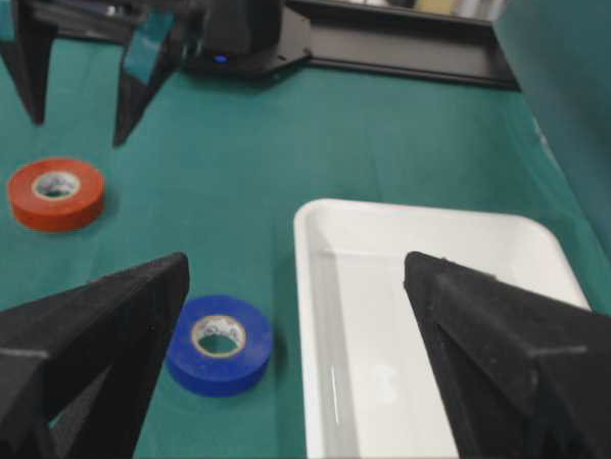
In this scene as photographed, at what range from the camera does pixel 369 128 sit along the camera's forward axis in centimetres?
70.5

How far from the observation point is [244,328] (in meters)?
0.45

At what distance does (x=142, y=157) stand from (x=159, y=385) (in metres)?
0.24

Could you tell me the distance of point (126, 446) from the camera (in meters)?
0.12

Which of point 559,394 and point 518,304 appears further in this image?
point 518,304

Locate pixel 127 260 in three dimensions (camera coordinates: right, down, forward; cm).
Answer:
(-13.5, 2.3, 50.4)

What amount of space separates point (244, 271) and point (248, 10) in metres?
0.32

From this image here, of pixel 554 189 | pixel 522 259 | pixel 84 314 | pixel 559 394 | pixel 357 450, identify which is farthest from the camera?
pixel 554 189

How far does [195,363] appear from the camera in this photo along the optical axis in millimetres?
424

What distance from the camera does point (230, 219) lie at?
559mm

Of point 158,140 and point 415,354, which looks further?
point 158,140

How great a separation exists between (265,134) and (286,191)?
0.09 m

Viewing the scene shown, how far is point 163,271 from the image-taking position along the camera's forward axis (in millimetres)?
134

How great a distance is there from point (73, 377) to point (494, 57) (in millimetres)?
871

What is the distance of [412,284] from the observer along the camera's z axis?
0.492 feet

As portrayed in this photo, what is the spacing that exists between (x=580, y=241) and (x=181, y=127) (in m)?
0.40

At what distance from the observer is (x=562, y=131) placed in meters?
0.69

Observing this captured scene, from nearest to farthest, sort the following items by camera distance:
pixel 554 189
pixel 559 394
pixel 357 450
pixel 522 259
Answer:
pixel 559 394 < pixel 357 450 < pixel 522 259 < pixel 554 189

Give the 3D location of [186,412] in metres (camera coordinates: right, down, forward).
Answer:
(-0.075, 0.115, 0.416)

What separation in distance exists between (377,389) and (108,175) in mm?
295

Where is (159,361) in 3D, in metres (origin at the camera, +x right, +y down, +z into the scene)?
(-0.030, 0.027, 0.136)

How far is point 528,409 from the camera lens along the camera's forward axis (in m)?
0.09
